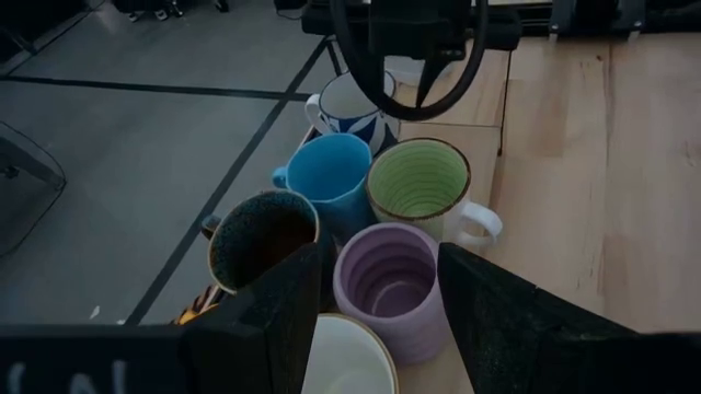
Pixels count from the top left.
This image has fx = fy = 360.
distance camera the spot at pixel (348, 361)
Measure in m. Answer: 0.222
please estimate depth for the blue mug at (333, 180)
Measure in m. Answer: 0.386
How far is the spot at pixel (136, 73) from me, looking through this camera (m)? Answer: 3.006
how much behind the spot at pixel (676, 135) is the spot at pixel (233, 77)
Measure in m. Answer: 2.156
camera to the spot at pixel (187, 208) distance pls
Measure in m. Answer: 1.885
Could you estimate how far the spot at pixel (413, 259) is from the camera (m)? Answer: 0.288
